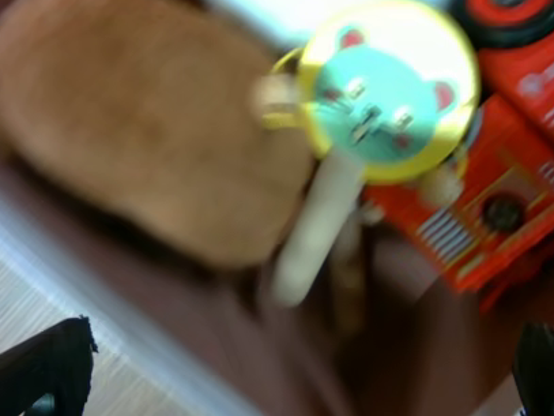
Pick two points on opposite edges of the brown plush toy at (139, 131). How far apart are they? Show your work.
Physical span ≈ 6.0 cm
Edges: (99, 208), (203, 13)
Apparent span = √((203 − 99)² + (208 − 13)²) = 221 px
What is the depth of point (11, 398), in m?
0.07
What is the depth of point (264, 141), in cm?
12.2
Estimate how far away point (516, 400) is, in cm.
11.3
